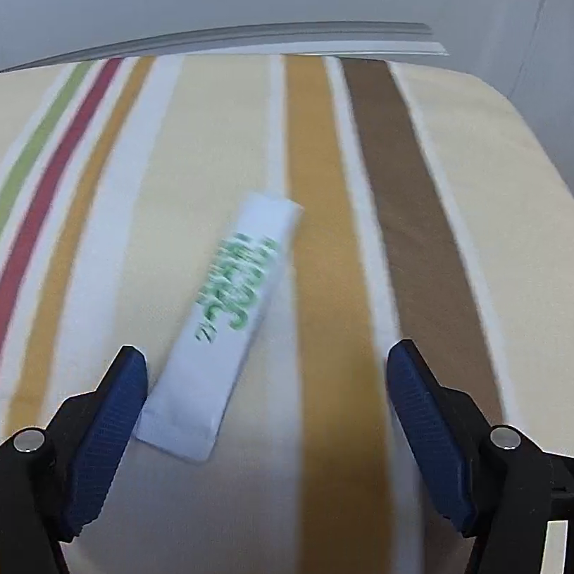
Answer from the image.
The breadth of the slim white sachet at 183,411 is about 2cm.
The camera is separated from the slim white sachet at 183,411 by 11cm.
